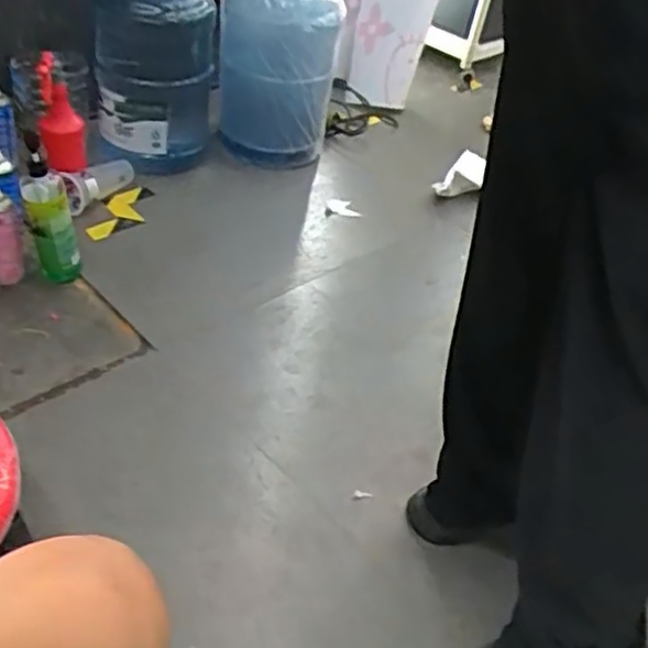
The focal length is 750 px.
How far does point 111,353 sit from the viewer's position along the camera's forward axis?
4.089ft

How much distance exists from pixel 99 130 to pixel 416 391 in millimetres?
919

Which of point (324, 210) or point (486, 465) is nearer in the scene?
point (486, 465)

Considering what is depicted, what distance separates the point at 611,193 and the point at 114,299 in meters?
0.957

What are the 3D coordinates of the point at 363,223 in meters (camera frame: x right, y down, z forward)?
(0.084, -0.216, 1.645)

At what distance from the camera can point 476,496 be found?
1.039m

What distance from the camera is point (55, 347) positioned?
4.088 ft

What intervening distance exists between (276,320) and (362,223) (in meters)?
0.381

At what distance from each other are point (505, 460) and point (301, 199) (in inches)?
32.40

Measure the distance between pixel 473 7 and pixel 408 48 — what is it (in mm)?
306

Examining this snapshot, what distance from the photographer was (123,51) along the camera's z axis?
63.12 inches

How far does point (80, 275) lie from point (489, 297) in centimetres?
77.8

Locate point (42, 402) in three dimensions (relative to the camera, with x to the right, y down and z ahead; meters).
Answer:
(-0.440, 0.122, 1.141)

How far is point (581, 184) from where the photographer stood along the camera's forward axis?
0.805 meters

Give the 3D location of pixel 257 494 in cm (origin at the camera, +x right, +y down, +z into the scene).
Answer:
(-9.7, 25.1, 109.7)

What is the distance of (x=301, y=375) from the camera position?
50.69 inches

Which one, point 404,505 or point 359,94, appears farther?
point 359,94

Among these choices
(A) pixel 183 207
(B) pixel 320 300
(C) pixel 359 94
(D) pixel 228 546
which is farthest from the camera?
(C) pixel 359 94

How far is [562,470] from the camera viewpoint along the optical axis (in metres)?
0.804

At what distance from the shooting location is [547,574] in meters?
0.827

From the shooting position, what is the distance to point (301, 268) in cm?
150.1

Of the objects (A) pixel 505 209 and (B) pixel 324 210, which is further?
(B) pixel 324 210

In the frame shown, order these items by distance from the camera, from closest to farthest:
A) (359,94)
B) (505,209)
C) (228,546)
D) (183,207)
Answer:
1. (505,209)
2. (228,546)
3. (183,207)
4. (359,94)
